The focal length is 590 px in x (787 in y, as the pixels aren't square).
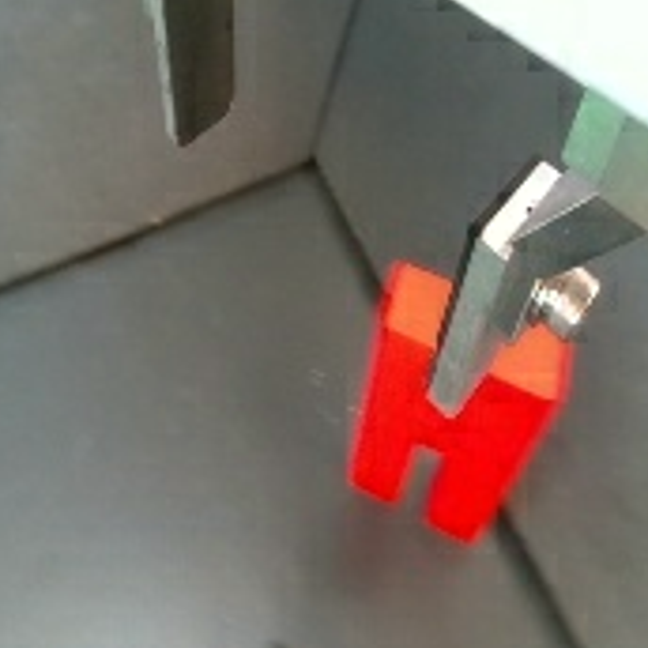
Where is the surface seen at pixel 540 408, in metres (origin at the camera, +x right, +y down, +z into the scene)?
(0.074, 0.022, 0.209)

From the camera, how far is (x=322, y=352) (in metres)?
0.327

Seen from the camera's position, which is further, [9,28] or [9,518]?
[9,28]

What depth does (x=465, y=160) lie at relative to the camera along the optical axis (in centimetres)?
32.1

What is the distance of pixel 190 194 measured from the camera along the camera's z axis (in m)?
0.356

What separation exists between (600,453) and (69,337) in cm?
26.9

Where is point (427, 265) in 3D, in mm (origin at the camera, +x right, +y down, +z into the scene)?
(55, -23, 324)

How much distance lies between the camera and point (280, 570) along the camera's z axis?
10.65 inches

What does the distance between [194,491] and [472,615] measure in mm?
137

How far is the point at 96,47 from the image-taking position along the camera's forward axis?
1.064 ft

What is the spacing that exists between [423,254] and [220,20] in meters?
0.183

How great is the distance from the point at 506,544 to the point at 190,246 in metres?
0.214

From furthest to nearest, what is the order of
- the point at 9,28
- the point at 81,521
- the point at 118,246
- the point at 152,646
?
the point at 118,246
the point at 9,28
the point at 81,521
the point at 152,646

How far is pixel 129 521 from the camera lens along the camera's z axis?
27.4 centimetres

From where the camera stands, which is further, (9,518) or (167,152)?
(167,152)

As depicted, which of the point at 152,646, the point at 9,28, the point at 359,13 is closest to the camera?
the point at 152,646

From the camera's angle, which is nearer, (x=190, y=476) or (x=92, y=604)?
(x=92, y=604)

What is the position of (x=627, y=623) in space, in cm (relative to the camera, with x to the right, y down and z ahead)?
(12.5, 9.3, 25.0)

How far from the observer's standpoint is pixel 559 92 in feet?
0.982

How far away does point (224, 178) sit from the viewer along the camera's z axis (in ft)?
1.193

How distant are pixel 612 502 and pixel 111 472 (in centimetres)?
23.0

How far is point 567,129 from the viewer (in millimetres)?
294

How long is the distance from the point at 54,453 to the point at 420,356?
187 millimetres
